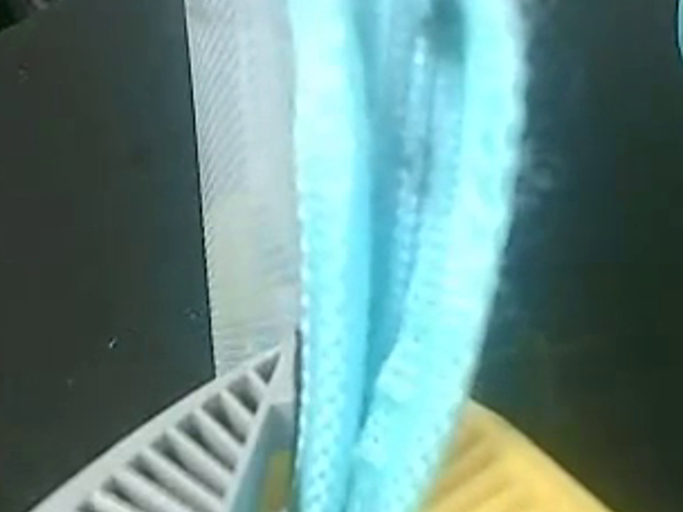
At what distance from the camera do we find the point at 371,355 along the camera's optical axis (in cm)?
11.2

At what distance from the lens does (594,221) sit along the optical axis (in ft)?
1.05

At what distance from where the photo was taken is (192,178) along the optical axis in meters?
0.37

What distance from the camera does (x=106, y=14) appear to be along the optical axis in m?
0.44

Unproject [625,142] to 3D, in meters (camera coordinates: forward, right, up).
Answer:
(0.336, 0.095, 0.038)

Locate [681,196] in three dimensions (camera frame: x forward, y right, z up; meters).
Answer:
(0.318, 0.108, 0.019)

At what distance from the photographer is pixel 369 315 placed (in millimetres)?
111

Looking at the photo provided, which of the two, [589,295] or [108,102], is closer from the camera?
[589,295]

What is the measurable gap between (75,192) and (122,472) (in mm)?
295

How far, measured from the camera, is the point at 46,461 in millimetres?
318

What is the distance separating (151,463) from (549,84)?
28.5 cm

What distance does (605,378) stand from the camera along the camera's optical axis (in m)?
0.29

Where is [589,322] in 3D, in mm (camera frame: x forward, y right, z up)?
(300, 73, -20)

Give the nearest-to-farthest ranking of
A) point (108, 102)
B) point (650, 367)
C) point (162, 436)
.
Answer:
1. point (162, 436)
2. point (650, 367)
3. point (108, 102)

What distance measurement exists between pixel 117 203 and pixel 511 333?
155 mm

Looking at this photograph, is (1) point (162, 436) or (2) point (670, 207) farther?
(2) point (670, 207)

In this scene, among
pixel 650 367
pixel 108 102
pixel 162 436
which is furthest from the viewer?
pixel 108 102

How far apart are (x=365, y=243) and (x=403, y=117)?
0.051ft

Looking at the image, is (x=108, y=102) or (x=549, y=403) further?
(x=108, y=102)

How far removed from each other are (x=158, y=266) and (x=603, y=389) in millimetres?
155

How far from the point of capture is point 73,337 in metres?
0.34

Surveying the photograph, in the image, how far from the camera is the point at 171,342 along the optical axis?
0.33 m
